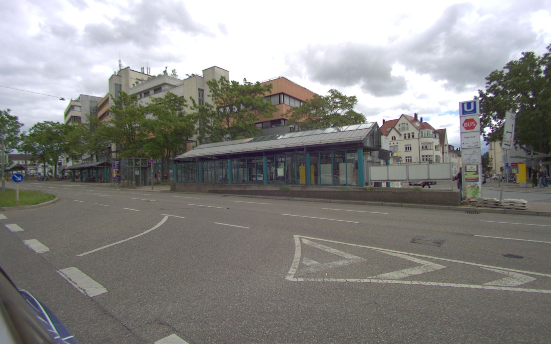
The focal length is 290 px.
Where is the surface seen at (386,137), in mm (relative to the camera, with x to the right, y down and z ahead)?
(7894, -2256, 19579)

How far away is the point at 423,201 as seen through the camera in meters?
13.5

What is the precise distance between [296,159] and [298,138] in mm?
2470

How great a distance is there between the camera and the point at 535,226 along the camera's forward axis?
809 cm

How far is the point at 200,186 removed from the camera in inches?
975

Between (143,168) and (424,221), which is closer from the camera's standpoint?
(424,221)

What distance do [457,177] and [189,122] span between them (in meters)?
31.6

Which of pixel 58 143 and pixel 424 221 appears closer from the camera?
pixel 424 221

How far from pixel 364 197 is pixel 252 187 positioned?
898cm

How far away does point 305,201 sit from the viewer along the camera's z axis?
644 inches

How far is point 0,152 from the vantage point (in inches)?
956

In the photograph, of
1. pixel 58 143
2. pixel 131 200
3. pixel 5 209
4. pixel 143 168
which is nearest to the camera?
pixel 5 209

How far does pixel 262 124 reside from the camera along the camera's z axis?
45.0 metres

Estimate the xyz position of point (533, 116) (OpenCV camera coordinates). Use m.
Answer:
(38.96, -7.91, 42.58)

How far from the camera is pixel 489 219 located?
9319mm

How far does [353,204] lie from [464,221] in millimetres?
6009

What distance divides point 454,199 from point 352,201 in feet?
15.0

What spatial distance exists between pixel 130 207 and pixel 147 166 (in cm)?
2724

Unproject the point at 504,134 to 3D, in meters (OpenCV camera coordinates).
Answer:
(9.34, -1.40, 11.43)

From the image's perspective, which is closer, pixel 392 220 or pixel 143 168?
pixel 392 220

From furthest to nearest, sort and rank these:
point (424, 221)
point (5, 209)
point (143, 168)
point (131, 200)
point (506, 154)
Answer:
point (143, 168)
point (131, 200)
point (506, 154)
point (5, 209)
point (424, 221)

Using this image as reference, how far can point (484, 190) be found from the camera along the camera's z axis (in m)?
13.2

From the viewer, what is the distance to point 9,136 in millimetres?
24431
